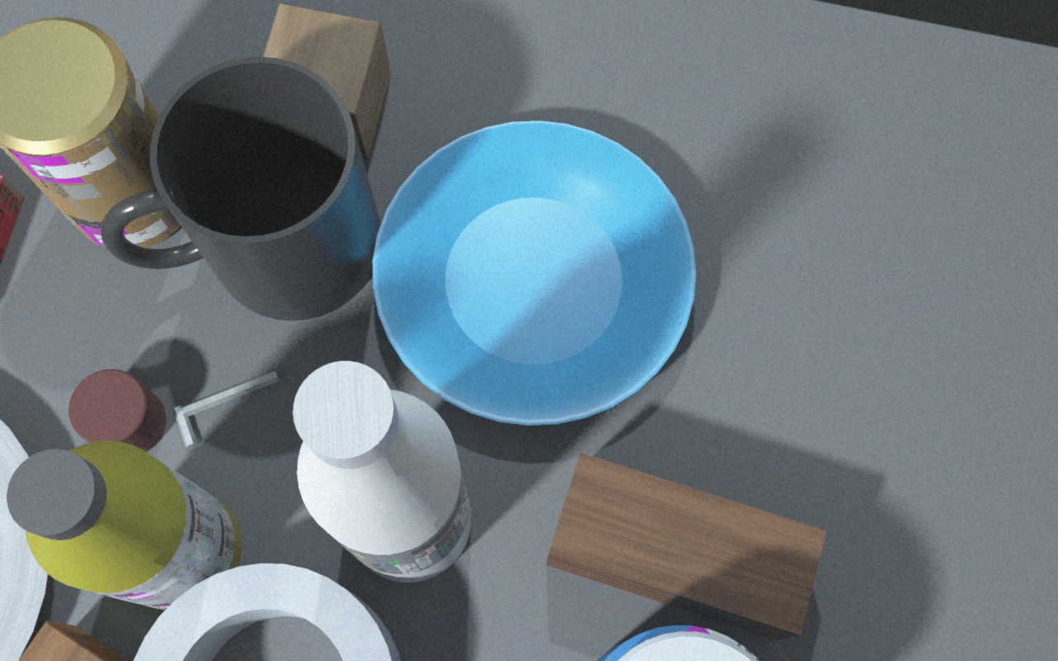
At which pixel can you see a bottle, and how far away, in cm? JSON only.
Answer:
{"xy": [380, 473], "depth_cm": 38.8}

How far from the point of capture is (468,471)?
0.587 metres

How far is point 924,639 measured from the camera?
1.855 feet

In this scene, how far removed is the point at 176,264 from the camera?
0.588m

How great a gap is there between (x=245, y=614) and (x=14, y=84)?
9.80 inches

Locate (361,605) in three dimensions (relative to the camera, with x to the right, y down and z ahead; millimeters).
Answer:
(-73, 119, 520)

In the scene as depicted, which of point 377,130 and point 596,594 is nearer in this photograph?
point 596,594

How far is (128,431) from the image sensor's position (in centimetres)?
55.6

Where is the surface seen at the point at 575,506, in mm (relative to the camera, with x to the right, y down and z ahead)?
(21, 78, 533)

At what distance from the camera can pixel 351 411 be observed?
14.11 inches

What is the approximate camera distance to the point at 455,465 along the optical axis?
1.461 ft

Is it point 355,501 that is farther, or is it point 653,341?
point 653,341

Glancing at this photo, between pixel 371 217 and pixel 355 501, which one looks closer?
pixel 355 501

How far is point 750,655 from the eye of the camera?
45.8 centimetres

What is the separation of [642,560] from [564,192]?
20.1 centimetres

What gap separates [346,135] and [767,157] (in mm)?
228

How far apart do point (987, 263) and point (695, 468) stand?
189mm

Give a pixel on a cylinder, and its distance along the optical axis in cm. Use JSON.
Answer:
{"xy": [116, 410], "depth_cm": 55.9}

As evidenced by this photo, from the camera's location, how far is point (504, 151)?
0.620m
